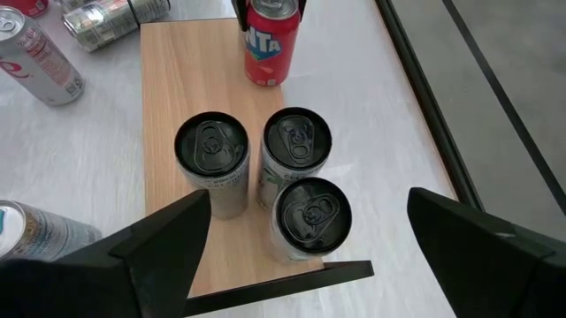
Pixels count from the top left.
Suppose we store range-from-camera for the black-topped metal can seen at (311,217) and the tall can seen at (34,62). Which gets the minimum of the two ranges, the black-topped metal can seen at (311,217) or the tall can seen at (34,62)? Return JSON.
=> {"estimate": "the black-topped metal can"}
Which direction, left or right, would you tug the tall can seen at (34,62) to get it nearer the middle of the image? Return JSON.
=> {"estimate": "right"}
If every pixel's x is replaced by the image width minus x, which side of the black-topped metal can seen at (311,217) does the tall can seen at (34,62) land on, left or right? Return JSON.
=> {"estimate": "right"}
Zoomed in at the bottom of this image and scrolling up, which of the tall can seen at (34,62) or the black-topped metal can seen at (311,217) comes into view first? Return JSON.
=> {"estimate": "the black-topped metal can"}
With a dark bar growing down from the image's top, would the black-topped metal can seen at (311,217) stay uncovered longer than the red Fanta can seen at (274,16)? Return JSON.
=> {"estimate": "yes"}
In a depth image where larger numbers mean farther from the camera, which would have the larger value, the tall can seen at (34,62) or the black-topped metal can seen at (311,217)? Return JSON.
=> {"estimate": "the tall can"}
